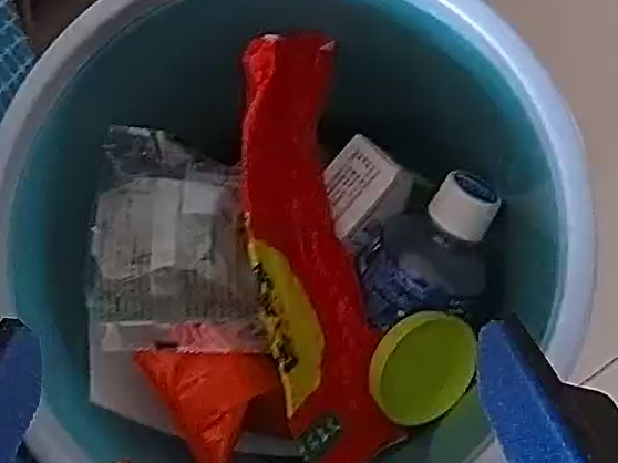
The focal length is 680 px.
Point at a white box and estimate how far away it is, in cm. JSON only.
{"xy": [364, 179], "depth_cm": 33.0}
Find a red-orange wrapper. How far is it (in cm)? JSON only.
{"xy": [296, 213], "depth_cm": 29.6}
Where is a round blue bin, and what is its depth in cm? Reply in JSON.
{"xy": [568, 201], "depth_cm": 20.4}
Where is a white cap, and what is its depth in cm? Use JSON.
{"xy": [462, 209], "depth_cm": 30.3}
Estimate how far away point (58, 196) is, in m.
0.294
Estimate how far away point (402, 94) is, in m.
0.303
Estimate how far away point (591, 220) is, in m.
0.200
